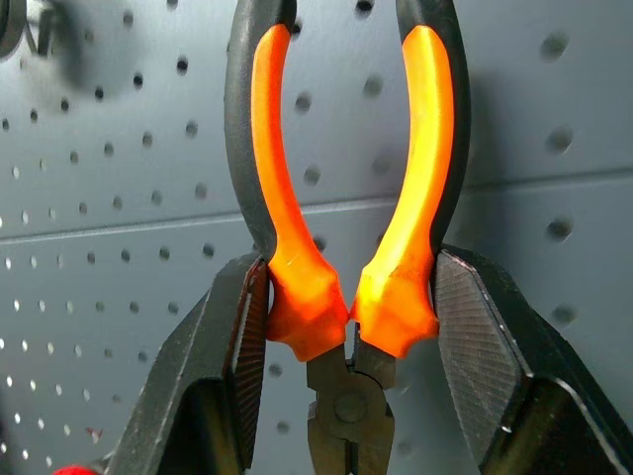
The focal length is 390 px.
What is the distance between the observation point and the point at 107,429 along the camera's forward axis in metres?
0.22

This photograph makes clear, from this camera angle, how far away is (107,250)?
0.657 feet

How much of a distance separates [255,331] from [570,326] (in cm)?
10.5

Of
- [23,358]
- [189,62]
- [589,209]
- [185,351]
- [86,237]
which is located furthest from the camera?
[23,358]

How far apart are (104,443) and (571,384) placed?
0.25 m

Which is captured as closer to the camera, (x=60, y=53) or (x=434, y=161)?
(x=434, y=161)

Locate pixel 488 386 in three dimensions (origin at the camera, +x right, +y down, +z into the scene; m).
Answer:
(0.030, 0.026, 0.066)

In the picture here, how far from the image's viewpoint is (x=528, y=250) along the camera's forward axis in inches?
4.90

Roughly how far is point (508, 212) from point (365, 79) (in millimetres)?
66

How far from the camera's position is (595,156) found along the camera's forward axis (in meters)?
0.11

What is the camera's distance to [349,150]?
0.466ft

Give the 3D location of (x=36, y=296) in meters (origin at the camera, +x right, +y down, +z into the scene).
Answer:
(-0.165, 0.036, 0.230)

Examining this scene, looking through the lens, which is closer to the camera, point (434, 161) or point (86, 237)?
point (434, 161)

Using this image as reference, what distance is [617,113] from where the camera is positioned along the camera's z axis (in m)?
0.11

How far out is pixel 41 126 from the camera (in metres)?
0.20

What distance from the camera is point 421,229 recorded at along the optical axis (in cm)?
8.3

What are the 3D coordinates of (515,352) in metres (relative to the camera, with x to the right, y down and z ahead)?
(0.032, 0.018, 0.061)

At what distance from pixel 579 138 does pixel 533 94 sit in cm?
1.9

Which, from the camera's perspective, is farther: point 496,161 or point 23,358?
point 23,358

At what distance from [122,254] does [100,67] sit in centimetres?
9.0

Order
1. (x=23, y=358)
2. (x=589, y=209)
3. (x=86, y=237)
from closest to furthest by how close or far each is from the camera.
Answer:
(x=589, y=209), (x=86, y=237), (x=23, y=358)

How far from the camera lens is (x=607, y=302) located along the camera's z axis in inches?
4.64
